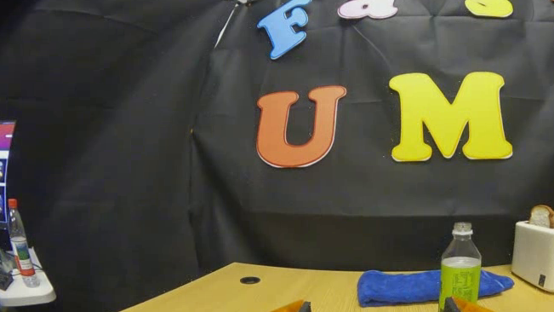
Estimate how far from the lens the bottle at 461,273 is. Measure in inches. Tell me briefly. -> The bottle at 461,273 is at a depth of 10 in.
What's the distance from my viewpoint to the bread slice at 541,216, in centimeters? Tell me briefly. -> The bread slice at 541,216 lies at roughly 36 cm from the camera.
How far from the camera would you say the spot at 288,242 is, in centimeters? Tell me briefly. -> Seen from the camera, the spot at 288,242 lies at a depth of 78 cm.
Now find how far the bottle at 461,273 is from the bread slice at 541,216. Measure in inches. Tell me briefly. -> Between the bread slice at 541,216 and the bottle at 461,273, the distance is 14 in.
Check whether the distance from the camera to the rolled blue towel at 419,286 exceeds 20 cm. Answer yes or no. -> yes
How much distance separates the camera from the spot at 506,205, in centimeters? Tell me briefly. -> Measured from the camera, the spot at 506,205 is 49 cm away.
